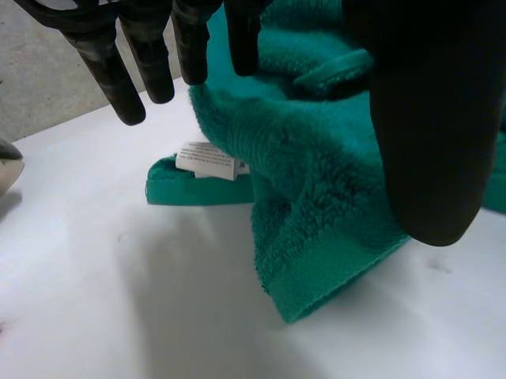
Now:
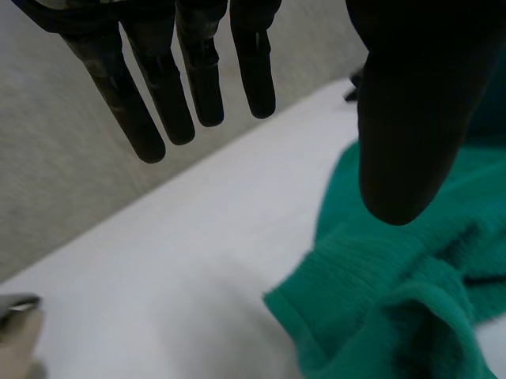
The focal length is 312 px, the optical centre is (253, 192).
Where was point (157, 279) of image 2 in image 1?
[131, 139]
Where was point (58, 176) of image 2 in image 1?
[39, 47]
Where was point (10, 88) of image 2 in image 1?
out of view
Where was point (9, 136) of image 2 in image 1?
out of view
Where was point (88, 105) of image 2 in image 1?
out of view
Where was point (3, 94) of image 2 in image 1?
out of view
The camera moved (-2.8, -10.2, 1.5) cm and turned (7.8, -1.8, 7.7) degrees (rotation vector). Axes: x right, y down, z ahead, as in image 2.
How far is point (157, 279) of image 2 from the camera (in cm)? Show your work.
Same point in image 1: (131, 139)
Lens distortion: small
Without the rotation = (131, 139) rotated by (-7.8, 1.8, -7.7) degrees = (140, 198)
Disparity in y = 198 - 279 = -81 px
Pixels from centre = 198 - 192 = 6 px
Depth = (focal length * move down - pixels from centre * move ahead) / disparity = (312 * (-10.2) - 6 * 1.5) / (-81) = (-3182.4 - 9) / (-81) = -3191.4 / (-81) = 39.4 cm
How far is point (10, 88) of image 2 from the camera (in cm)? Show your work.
Same point in image 1: out of view, so can't triangulate
Depth by eye: about 52.3 cm
